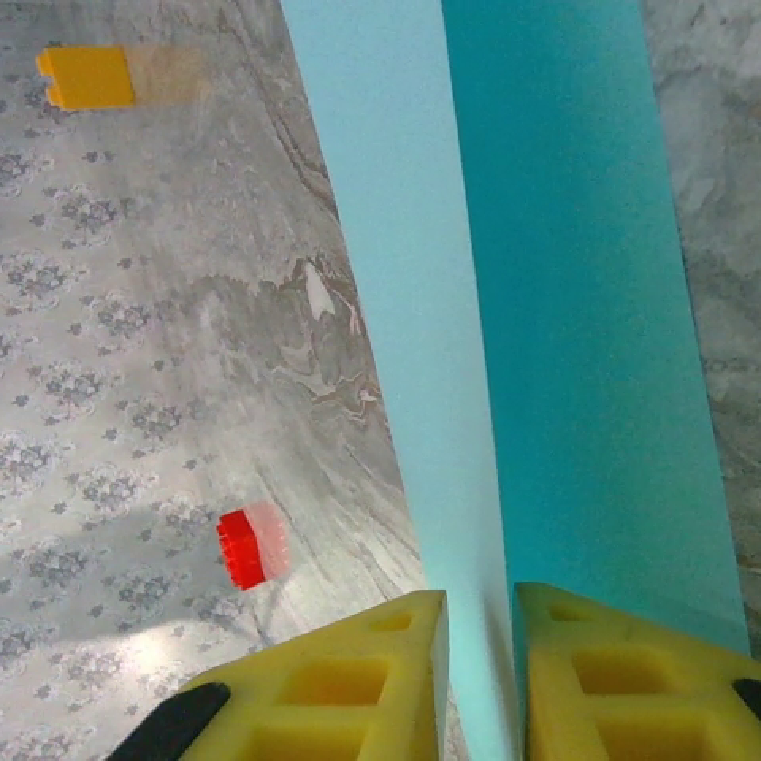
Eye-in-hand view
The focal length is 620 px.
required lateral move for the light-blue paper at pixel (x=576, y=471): right
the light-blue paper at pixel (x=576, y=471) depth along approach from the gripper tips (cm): 1.0
